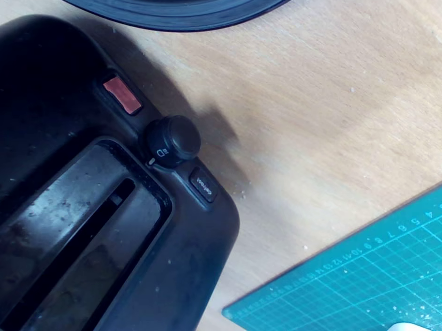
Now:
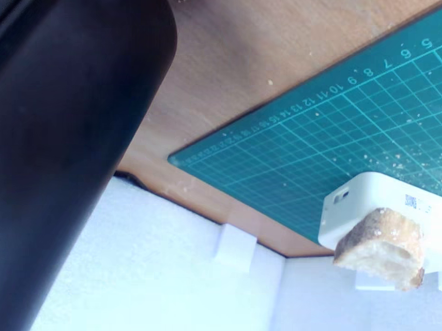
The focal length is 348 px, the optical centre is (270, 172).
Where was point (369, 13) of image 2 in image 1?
[369, 203]
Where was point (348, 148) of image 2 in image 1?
[378, 300]
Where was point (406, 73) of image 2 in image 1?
[407, 241]
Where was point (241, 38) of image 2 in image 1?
[282, 218]
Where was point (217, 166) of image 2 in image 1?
[264, 318]
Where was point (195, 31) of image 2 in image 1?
[251, 215]
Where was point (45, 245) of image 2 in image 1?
out of view
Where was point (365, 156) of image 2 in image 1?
[394, 307]
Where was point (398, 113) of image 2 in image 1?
[411, 270]
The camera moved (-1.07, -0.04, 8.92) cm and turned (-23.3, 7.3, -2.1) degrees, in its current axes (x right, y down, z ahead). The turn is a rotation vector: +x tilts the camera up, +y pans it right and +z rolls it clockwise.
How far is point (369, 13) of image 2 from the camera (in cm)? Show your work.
In image 1: (369, 203)
Lens distortion: small
With the camera's turn undone = (369, 203) rotated by (23.3, -7.3, 2.1) degrees = (327, 61)
Parallax in y = 61 - 13 = 48 px
Pixels from centre = 61 - 172 = -111 px
Depth = (focal length × move down - pixels from centre × move ahead) / parallax = (348 × (-0.04) - (-111) × 8.92) / 48 = (-13.92 - (-990.12)) / 48 = 976.2 / 48 = 20.3 cm
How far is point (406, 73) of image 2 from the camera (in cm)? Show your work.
In image 1: (407, 241)
Lens distortion: small
With the camera's turn undone = (407, 241) rotated by (23.3, -7.3, 2.1) degrees = (358, 101)
Parallax in x = 358 - 406 = -48 px
Pixels from centre = 358 - 270 = 88 px
Depth = (focal length × move right - pixels from centre × move ahead) / parallax = (348 × (-1.07) - 88 × 8.92) / (-48) = (-372.36 - 784.96) / (-48) = -1157.32 / (-48) = 24.1 cm
